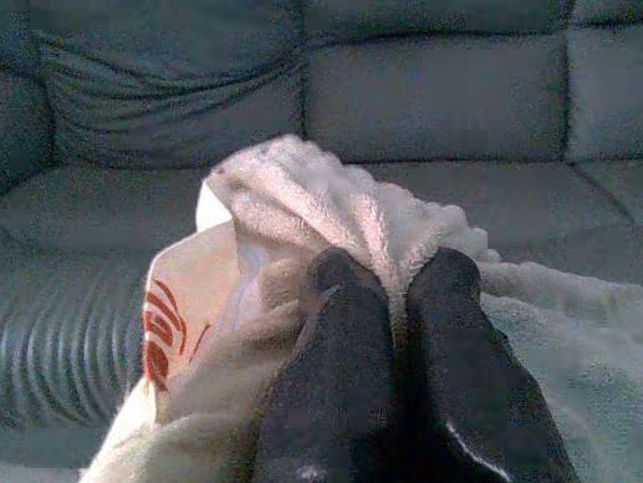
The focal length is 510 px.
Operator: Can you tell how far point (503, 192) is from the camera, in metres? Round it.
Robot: 0.88
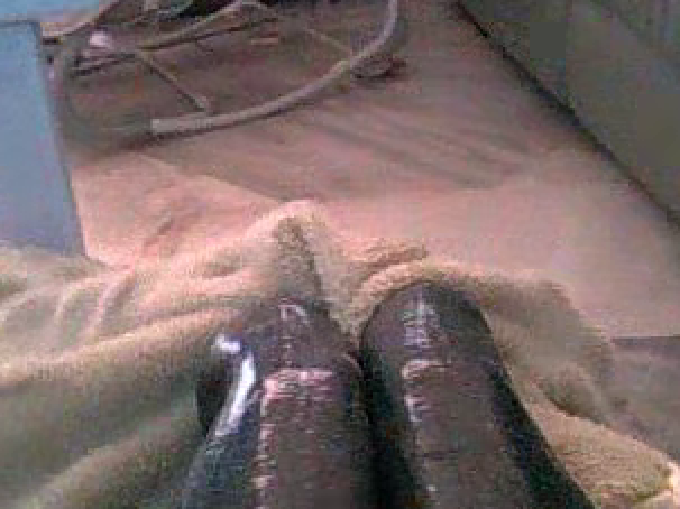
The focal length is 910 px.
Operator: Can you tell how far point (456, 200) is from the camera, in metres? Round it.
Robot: 1.15
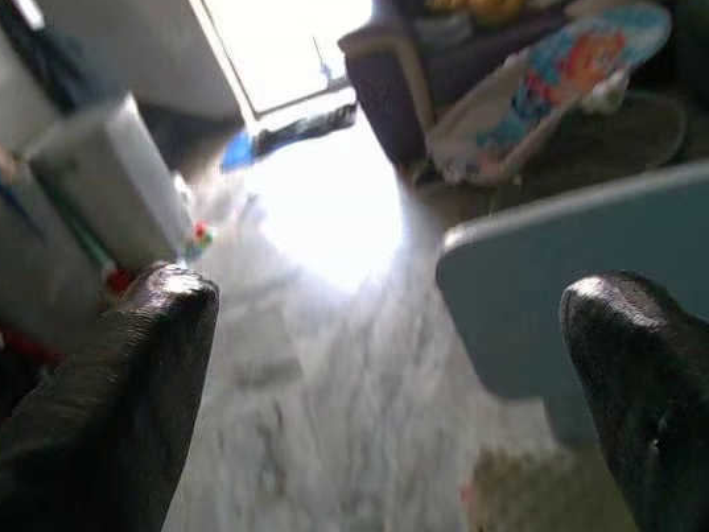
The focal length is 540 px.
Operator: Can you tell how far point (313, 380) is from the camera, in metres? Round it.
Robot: 1.27
